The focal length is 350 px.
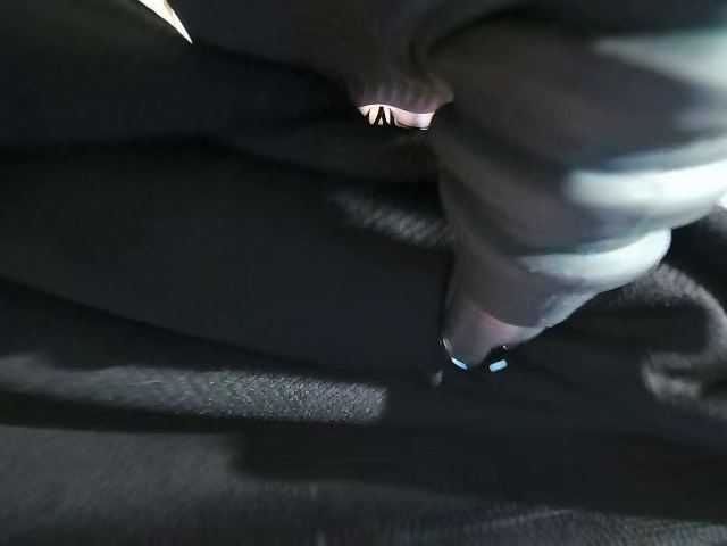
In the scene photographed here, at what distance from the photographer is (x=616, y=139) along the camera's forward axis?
4.5 centimetres

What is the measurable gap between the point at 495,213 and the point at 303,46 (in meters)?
0.05

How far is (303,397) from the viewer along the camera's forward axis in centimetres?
9.0

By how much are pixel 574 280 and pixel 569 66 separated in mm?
33

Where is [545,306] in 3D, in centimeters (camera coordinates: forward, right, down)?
(6.8, 3.1, 0.3)

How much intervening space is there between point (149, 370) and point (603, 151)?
3.82 inches

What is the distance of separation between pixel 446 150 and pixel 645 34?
0.04 meters

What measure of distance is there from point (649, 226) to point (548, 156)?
18 millimetres

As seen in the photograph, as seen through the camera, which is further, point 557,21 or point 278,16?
point 278,16

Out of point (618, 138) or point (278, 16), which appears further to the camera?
point (278, 16)

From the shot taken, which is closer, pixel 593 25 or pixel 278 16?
pixel 593 25

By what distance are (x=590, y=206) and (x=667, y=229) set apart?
0.45 inches

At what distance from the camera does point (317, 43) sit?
2.70 inches

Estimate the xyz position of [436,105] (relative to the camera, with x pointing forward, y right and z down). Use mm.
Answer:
(71, 11, -37)

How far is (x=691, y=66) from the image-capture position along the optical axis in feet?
0.11

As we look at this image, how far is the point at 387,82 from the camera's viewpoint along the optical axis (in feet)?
0.22

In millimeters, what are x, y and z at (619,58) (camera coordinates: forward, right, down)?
(34, 23, -22)

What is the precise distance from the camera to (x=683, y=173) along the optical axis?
4.4 cm

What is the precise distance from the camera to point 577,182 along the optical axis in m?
0.06

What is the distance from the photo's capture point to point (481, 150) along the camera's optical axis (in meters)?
0.06

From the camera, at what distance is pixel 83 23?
76 mm
